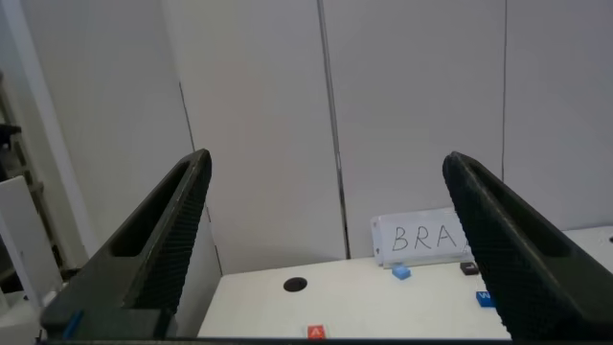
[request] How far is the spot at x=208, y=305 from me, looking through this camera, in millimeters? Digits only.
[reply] 804
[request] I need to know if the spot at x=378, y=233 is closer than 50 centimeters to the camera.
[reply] Nope.
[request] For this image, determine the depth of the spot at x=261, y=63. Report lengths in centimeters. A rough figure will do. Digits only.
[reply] 71
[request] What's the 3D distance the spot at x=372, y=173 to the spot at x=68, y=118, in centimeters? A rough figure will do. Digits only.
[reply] 62
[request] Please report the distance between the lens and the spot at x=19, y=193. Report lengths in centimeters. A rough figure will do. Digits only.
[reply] 101
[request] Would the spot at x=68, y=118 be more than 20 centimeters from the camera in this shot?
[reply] Yep.
